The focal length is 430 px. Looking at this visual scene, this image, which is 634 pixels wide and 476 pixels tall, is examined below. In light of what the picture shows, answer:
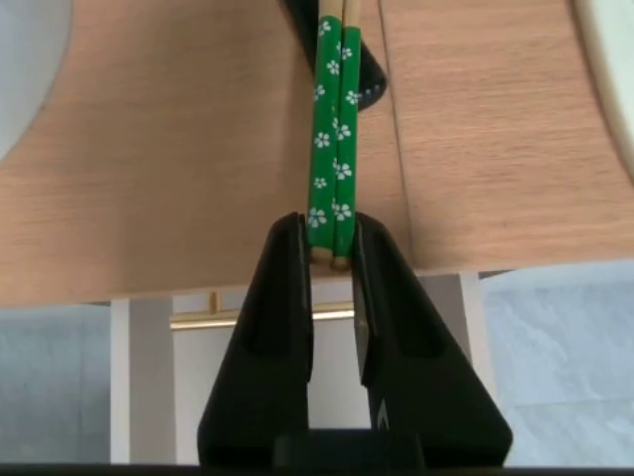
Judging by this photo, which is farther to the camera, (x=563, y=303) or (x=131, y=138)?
(x=563, y=303)

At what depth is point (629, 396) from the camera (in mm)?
888

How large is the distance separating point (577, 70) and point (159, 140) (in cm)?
15.4

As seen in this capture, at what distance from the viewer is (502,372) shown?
898 mm

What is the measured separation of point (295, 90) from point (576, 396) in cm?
97.2

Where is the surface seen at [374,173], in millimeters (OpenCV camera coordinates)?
(20, -22, 153)

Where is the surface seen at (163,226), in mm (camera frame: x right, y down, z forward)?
(-54, -4, 150)

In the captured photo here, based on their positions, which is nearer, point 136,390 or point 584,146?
point 584,146

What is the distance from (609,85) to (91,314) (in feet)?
3.198

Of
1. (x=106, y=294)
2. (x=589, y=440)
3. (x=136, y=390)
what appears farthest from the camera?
(x=589, y=440)

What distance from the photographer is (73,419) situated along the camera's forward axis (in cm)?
86.7

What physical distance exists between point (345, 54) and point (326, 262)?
6.9cm

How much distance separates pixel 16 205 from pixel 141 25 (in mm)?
83

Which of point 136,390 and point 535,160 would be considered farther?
point 136,390

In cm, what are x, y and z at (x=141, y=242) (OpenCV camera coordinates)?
(-6.2, 0.2, 14.9)

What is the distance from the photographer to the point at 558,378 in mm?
895

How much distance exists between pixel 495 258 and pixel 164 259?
0.114 m

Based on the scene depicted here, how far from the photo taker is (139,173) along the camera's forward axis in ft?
0.502

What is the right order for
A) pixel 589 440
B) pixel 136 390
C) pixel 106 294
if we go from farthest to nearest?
pixel 589 440 → pixel 136 390 → pixel 106 294

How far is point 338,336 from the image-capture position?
545 millimetres

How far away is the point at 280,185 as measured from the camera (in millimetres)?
153

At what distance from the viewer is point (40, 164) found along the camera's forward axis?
15.3cm

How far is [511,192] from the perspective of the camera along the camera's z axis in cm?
15.3
